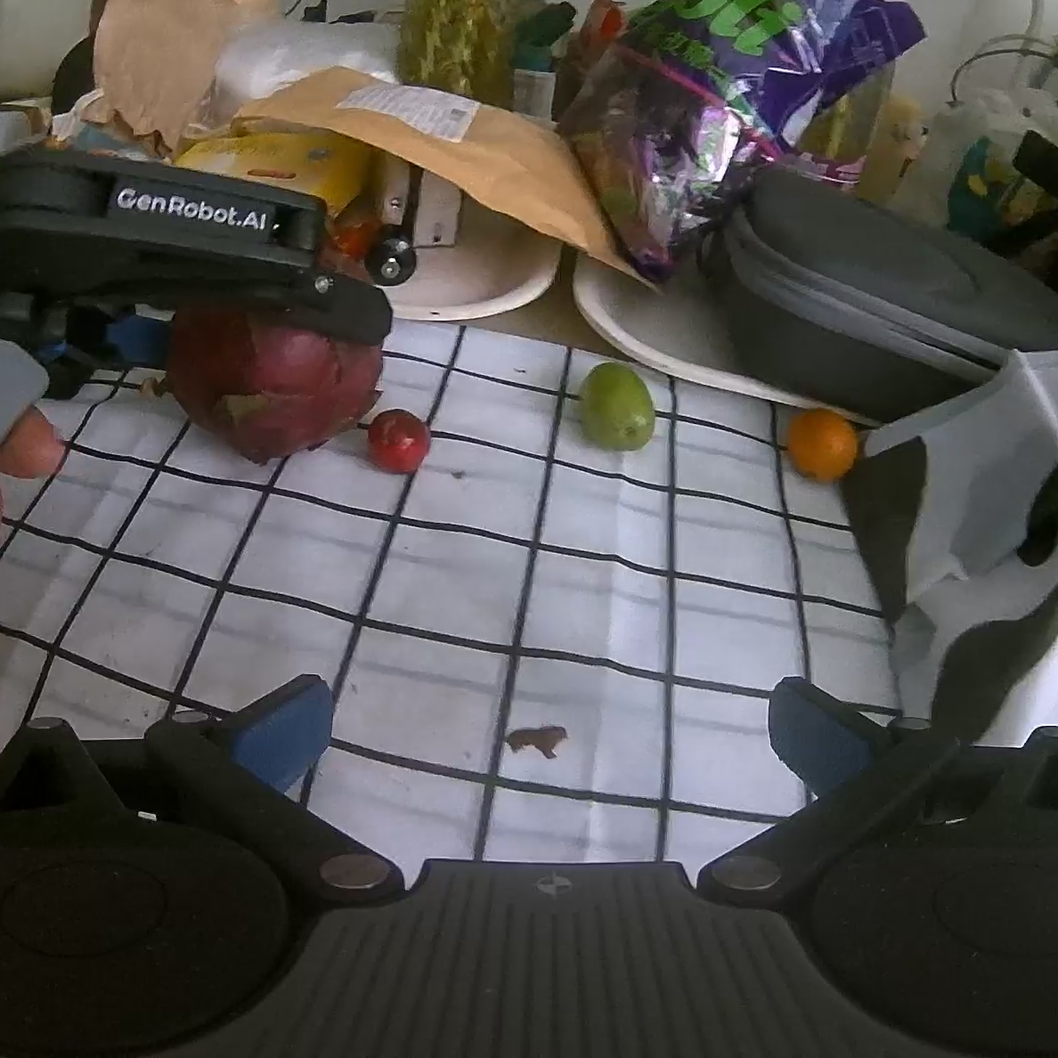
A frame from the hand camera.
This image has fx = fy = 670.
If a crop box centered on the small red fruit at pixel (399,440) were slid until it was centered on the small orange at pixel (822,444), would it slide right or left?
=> right
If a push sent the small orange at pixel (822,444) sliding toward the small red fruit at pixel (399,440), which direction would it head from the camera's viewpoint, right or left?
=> left
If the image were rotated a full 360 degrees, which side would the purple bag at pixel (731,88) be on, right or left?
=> right
